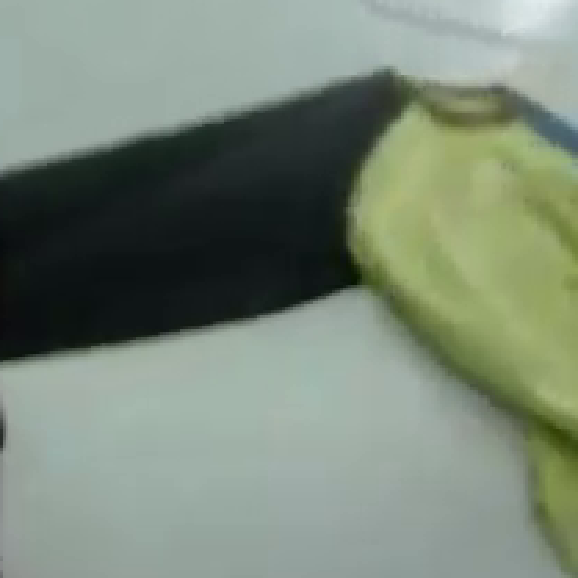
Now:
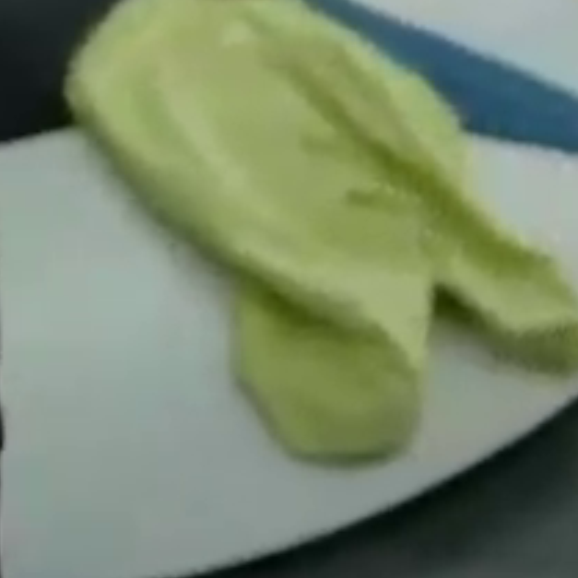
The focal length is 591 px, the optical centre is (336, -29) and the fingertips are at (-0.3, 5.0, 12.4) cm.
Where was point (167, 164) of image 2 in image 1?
[461, 316]
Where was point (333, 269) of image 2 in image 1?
out of view
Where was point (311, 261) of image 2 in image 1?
out of view
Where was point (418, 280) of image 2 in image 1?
out of view
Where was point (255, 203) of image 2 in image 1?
[542, 350]
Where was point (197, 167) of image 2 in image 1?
[485, 316]
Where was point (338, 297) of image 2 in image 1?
out of view
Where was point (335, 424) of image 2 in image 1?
out of view
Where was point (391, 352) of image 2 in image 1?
out of view
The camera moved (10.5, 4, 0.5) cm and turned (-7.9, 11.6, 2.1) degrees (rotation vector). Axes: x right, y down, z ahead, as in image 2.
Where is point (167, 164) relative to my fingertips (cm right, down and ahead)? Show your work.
In image 1: (461, 316)
Lens distortion: too large to triangulate
Estimated depth ≈ 29.0 cm
Right of the camera ≈ -8.9 cm
Down from the camera ≈ 10.2 cm
Offset = (right, down, depth) − fingertips = (-8.9, 10.2, 29.0) − (-0.3, 5.0, 12.4) = (-8.6, 5.2, 16.6) cm
Between the fingers? no
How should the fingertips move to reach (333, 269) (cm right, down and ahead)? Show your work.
In image 1: out of view, so can't triangulate
Estimated depth ≈ 26.7 cm
Right of the camera ≈ -0.1 cm
Down from the camera ≈ 14.8 cm
Offset = (right, down, depth) − fingertips = (-0.1, 14.8, 26.7) − (-0.3, 5.0, 12.4) = (0.2, 9.8, 14.3) cm
Between the fingers? no
